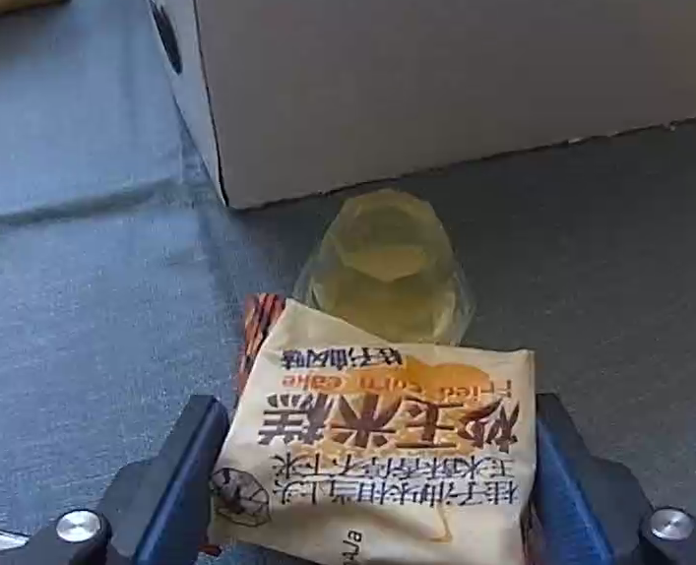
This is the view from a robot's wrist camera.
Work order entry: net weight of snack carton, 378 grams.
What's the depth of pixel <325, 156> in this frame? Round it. ~17 centimetres
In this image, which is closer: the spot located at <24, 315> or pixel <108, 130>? the spot located at <24, 315>
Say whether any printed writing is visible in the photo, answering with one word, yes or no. Yes
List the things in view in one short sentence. In view are a cream snack packet, a clear faceted container with yellowish contents, a pale box, a grey-blue cloth and two gripper jaws.
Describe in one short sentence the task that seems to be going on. A gripper seems to be picking up or holding a snack packet above a cloth-covered surface.
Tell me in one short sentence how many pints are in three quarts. There are six pints in three quarts.
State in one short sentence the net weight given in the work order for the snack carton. The net weight given for the snack carton is 378 grams.
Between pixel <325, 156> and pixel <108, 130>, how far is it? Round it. ~9 centimetres
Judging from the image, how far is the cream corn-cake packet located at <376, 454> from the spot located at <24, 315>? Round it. ~11 centimetres
